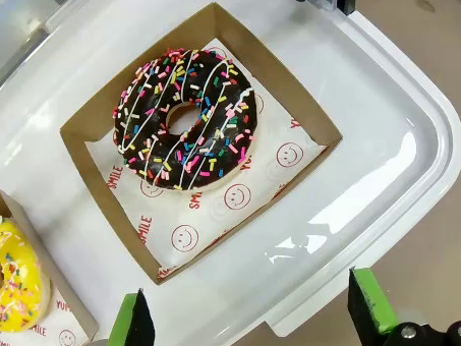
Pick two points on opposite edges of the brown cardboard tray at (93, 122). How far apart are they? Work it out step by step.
True span: about 14.9 cm
Edge pixels: (103, 211), (285, 68)
Apparent span = sqrt((285 - 103)^2 + (211 - 68)^2) = 231 px
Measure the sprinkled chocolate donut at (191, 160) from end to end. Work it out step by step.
True span: about 8.9 cm
Edge pixels: (115, 119), (255, 119)
Apparent span = 255 - 115 = 140 px
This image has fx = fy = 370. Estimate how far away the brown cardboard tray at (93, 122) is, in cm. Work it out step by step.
Depth = focal length * true span / apparent span = 370 * 14.9 / 231 = 23.9 cm
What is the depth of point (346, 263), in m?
0.208
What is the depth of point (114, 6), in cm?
28.2
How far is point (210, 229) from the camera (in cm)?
24.2
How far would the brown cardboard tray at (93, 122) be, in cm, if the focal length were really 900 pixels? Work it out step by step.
Depth = focal length * true span / apparent span = 900 * 14.9 / 231 = 58.1 cm
